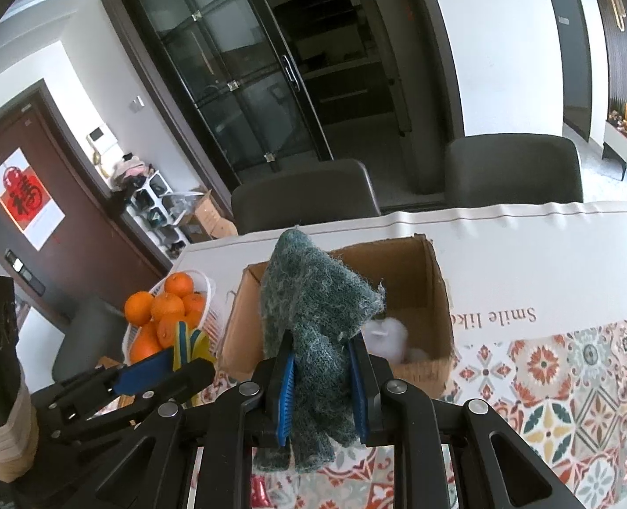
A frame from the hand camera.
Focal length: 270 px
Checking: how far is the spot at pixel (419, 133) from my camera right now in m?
1.4 m

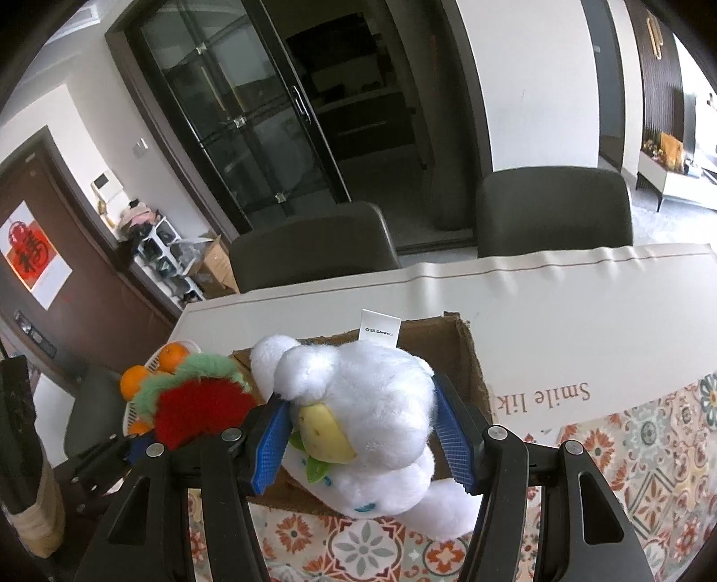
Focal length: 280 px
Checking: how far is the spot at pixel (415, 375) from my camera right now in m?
0.1 m

